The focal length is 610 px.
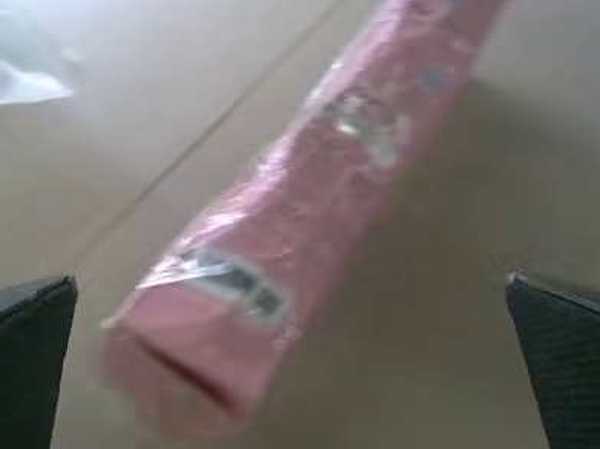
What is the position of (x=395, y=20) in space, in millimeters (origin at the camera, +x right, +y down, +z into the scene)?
(41, -90, 279)

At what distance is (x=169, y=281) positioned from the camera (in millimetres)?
178

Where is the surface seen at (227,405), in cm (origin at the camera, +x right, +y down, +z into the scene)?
(-2.0, 5.0, 16.4)

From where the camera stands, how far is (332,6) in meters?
0.399

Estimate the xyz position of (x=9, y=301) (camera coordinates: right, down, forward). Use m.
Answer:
(-0.038, 0.010, 0.076)

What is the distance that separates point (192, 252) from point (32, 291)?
110 millimetres

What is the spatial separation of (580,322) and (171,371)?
0.376ft

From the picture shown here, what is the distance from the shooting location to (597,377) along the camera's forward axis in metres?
0.080

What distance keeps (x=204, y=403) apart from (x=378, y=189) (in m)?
0.105

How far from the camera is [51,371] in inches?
3.28

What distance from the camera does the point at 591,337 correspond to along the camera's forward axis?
3.22 inches

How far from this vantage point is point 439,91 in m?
0.264

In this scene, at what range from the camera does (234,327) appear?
17.1cm

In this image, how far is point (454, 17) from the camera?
0.950 ft

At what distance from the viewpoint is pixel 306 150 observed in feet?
0.753
